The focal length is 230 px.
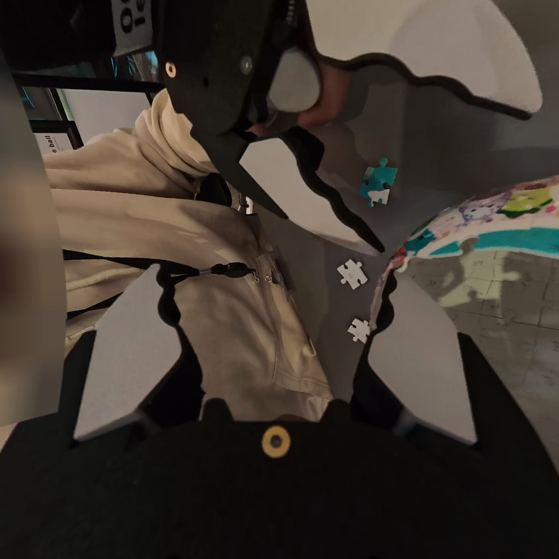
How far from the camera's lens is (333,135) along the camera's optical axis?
0.218 metres

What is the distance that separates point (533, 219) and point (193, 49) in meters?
0.146

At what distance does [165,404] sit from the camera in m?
0.063

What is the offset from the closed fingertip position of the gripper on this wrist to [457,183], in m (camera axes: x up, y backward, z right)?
(0.055, -0.017, 0.122)

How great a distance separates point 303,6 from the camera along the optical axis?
88 millimetres

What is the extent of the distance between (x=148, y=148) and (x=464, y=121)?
1.296 ft

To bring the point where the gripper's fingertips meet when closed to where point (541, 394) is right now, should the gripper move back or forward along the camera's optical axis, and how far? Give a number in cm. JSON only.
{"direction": "forward", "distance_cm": 2.2}

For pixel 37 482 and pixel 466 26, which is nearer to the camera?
pixel 37 482

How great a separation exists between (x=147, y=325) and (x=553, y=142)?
212 millimetres

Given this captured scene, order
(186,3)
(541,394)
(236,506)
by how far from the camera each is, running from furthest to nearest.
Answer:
1. (541,394)
2. (186,3)
3. (236,506)

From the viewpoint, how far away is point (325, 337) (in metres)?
0.343

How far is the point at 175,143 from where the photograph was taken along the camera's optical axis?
325mm

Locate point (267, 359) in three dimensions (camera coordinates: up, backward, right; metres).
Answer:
(-0.127, -0.370, -0.019)

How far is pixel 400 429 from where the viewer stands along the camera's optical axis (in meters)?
0.061

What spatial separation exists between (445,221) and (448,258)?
10.6cm

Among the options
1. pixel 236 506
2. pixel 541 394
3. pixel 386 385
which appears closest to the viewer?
pixel 236 506

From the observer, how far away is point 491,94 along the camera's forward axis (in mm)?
79

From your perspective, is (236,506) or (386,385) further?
(386,385)

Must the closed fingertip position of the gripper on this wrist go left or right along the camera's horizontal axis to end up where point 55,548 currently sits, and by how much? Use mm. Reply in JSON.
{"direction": "left", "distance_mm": 35}

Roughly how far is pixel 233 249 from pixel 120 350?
1.017 feet

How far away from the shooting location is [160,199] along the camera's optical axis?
0.348 m

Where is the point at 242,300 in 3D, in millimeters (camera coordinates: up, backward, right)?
(-31, -355, -56)

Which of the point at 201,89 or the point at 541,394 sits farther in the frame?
the point at 541,394

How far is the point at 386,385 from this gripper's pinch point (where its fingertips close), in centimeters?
9.3

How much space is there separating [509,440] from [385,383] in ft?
0.087

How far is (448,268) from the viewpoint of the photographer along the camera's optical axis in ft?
0.600

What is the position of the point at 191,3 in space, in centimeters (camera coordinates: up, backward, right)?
(11.3, -9.6, -3.6)
